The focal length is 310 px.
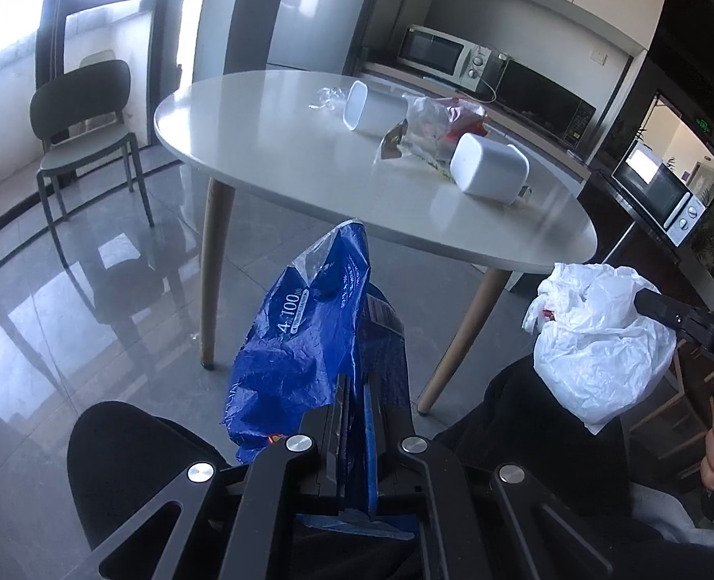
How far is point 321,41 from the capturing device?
1170mm

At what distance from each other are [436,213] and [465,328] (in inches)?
18.33

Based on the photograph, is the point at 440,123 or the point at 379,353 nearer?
the point at 379,353

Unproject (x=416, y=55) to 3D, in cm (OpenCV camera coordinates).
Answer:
(29.5, -117.1, 121.8)

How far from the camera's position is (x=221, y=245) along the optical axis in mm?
524

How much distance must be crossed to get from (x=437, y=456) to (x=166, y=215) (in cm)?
153.8

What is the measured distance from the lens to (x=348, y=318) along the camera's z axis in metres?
0.124

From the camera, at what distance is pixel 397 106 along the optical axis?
1.047ft

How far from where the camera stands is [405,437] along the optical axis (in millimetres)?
84

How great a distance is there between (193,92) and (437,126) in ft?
1.180

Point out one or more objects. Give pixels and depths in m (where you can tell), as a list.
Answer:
- round white table (274,140): 0.257 m
- crumpled blue plastic package (299,328): 0.130 m
- dark chair (80,109)
- white plastic bag (600,339)

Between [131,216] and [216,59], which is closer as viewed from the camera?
[131,216]

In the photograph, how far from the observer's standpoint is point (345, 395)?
10.0cm

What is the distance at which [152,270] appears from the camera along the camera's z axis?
101.6 cm

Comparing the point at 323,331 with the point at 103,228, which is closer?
the point at 323,331

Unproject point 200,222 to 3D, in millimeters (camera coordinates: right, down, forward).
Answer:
(-698, -309, 1258)

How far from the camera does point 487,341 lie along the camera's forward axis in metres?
1.186

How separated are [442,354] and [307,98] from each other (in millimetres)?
933
